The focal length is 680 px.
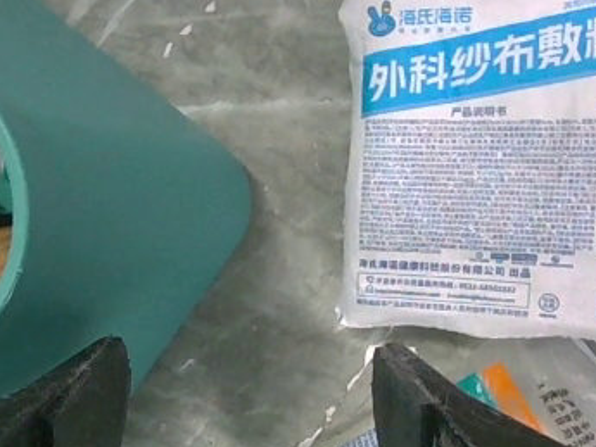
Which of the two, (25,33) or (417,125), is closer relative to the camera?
(25,33)

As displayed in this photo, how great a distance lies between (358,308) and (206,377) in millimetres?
64

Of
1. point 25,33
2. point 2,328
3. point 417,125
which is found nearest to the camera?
point 2,328

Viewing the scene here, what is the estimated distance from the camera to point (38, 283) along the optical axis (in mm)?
109

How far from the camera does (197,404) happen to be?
0.229 meters

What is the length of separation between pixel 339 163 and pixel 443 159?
3.7 centimetres

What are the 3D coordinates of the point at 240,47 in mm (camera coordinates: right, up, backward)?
(-18, 56, -219)

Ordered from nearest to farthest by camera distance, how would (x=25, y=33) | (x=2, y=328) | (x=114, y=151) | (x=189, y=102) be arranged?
(x=2, y=328)
(x=114, y=151)
(x=25, y=33)
(x=189, y=102)

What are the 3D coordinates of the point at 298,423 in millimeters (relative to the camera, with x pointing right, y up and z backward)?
(0, -66, -220)

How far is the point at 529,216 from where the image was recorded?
18.1 centimetres

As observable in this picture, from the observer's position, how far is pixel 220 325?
22.5 centimetres

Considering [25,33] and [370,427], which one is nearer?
[25,33]

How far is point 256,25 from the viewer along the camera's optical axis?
21.8cm

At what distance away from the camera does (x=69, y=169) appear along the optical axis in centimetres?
11.2

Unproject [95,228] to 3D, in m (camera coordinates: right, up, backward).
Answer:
(-0.037, -0.001, -0.122)

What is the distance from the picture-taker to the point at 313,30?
21.3 cm

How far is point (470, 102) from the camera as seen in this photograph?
18.5cm

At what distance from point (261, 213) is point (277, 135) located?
0.99 inches

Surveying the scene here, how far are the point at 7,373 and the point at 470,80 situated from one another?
5.30 inches

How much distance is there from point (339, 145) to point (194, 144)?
0.160ft

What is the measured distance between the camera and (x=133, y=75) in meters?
0.227

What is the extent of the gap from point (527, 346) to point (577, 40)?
8.2cm

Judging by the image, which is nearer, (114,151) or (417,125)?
(114,151)
